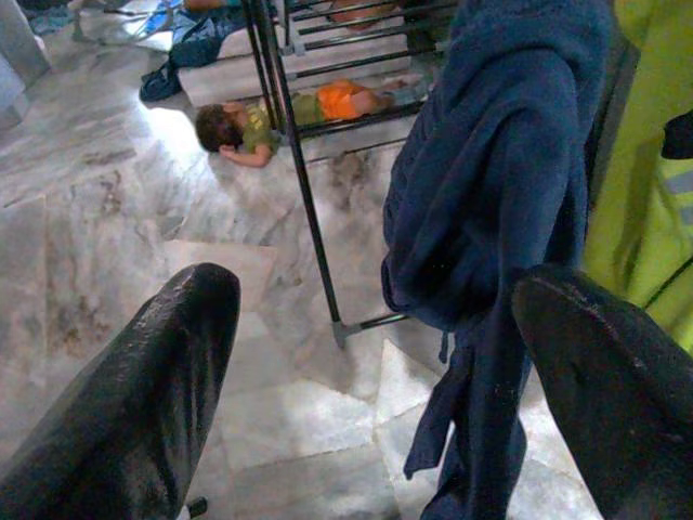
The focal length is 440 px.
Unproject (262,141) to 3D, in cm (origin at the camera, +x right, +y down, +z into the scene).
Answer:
(-25.3, -33.6, 127.1)

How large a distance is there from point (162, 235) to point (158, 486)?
1163 millimetres

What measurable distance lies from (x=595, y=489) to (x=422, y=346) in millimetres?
827

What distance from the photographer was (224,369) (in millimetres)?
93

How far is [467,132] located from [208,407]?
0.122 metres

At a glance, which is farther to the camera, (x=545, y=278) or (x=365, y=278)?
(x=365, y=278)

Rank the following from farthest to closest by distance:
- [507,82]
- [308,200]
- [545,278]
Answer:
[308,200], [507,82], [545,278]

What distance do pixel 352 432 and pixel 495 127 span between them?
741 millimetres

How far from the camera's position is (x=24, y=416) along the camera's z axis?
0.854 m

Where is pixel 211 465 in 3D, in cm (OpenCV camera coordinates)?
(-24.3, 36.2, 76.9)

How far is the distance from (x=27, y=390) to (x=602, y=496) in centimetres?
109.4

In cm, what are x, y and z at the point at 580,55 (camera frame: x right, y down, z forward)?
(7.5, -6.6, 14.4)

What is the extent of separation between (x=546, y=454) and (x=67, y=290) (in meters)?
1.067

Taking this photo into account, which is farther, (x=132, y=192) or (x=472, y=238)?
(x=132, y=192)

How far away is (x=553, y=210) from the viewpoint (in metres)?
0.123

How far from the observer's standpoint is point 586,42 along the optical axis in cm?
14.3

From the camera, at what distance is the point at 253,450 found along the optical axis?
0.780m

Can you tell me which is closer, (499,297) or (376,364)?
(499,297)

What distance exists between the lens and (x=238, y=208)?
3.845ft

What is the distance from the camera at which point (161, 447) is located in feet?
0.210

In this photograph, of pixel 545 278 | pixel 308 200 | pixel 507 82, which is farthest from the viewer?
pixel 308 200

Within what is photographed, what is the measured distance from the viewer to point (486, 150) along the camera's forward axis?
0.140 metres

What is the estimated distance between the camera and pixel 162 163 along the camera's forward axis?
132.8 cm
